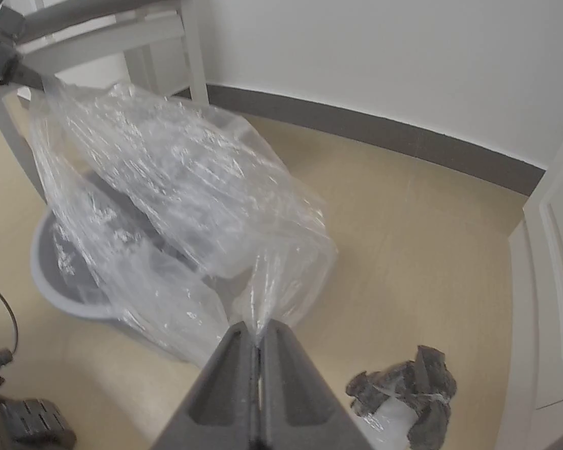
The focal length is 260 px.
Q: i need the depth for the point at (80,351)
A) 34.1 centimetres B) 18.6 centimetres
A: A) 34.1 centimetres
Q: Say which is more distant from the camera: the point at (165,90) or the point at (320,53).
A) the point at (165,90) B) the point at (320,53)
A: A) the point at (165,90)
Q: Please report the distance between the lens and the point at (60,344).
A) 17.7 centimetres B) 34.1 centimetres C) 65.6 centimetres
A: B) 34.1 centimetres
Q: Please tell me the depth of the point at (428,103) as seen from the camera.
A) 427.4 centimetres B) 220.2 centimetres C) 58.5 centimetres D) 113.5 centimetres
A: C) 58.5 centimetres
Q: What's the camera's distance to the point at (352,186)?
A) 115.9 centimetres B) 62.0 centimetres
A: B) 62.0 centimetres
